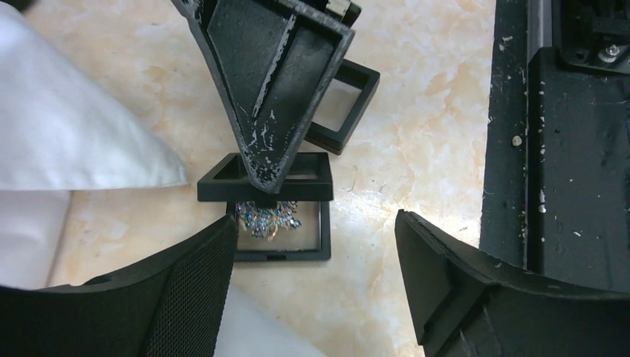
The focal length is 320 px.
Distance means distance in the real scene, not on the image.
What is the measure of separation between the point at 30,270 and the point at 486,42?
378 mm

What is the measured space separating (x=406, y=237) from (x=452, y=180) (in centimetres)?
11.9

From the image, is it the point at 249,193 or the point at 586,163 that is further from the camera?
the point at 586,163

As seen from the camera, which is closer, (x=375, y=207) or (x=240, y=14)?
(x=240, y=14)

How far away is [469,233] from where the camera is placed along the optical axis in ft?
0.715

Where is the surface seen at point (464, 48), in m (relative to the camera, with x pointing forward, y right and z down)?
(0.280, 0.127, -0.114)

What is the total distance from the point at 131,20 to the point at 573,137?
1.281ft

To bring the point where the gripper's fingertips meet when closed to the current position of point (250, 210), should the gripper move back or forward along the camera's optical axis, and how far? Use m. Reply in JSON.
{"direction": "forward", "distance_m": 0.066}

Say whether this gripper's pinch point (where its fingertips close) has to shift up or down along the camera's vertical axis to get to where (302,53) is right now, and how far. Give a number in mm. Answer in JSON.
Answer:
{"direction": "up", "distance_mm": 73}

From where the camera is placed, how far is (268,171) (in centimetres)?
15.1

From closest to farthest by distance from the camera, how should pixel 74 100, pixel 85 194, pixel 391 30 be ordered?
pixel 74 100, pixel 85 194, pixel 391 30

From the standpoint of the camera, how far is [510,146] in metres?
0.260

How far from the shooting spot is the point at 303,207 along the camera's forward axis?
226 mm

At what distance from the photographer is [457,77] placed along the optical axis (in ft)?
0.879

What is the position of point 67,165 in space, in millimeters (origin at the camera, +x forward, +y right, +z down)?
(168, -133, -7)

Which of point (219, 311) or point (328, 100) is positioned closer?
point (219, 311)

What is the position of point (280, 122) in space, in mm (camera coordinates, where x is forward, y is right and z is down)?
(146, -18, -25)

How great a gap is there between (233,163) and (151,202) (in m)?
0.074

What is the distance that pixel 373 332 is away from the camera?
0.197 metres

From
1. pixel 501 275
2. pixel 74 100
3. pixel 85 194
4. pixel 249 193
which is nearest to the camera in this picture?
pixel 501 275

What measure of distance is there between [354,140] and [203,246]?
165mm

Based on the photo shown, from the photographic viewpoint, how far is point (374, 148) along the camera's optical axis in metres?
0.244

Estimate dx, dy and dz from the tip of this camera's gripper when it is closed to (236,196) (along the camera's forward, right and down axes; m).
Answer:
(0.011, -0.042, -0.010)

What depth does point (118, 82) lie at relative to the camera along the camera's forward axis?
26.8 centimetres

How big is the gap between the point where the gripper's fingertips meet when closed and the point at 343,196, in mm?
83

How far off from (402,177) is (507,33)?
0.645 ft

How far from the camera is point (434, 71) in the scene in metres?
0.270
